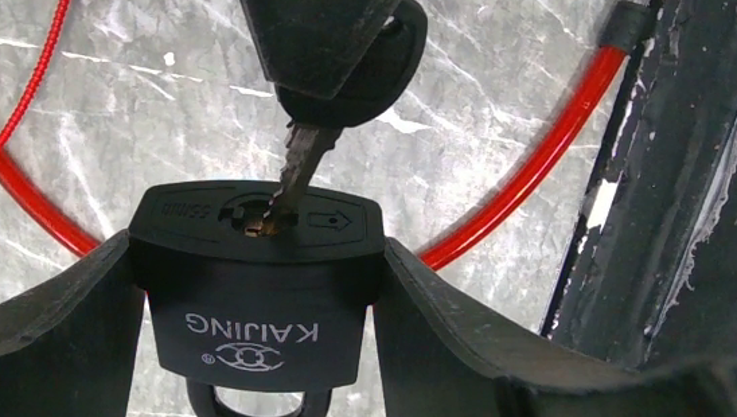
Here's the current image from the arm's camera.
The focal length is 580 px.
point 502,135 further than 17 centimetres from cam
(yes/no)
yes

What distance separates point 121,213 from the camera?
33.5 centimetres

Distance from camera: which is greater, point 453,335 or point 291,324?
point 291,324

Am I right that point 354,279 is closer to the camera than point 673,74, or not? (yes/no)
yes

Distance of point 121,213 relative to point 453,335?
29.6 centimetres

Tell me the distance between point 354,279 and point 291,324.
1.8 centimetres

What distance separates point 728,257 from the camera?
38.3 centimetres

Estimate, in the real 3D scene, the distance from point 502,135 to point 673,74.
10.0 centimetres

